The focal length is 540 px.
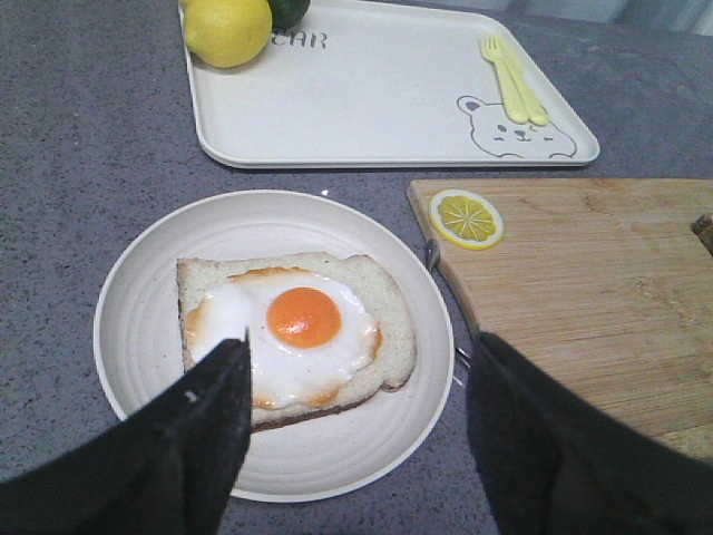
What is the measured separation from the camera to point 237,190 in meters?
0.400

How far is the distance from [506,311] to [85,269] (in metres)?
0.265

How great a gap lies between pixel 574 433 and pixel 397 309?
0.261 metres

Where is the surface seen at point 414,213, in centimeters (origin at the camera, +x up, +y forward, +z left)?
(2.3, 42.4, -4.5)

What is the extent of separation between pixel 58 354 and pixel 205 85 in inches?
10.31

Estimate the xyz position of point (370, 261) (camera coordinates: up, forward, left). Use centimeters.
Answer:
(-1.2, 35.7, -0.9)

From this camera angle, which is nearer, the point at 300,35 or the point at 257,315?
the point at 257,315

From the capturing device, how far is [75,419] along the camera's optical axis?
0.886 ft

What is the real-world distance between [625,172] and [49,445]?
20.58 inches

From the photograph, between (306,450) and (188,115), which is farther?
(188,115)

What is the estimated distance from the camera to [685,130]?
2.055ft

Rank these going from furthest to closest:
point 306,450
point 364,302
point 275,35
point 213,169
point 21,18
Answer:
point 275,35 → point 21,18 → point 213,169 → point 364,302 → point 306,450

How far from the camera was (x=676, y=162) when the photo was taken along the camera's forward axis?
0.577 m

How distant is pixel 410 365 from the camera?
1.040 ft

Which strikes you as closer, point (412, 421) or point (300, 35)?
point (412, 421)

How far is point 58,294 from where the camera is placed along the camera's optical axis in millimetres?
312

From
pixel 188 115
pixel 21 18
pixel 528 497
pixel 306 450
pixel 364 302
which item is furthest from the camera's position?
pixel 21 18

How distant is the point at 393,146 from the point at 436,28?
9.50 inches

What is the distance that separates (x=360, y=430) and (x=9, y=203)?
0.257 metres

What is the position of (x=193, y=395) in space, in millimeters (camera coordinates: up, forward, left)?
(-25, 89, 27)

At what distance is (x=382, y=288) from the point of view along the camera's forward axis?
34.5 cm

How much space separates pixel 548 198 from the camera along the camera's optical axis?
45.5 cm

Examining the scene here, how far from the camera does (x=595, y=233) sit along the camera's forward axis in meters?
0.441
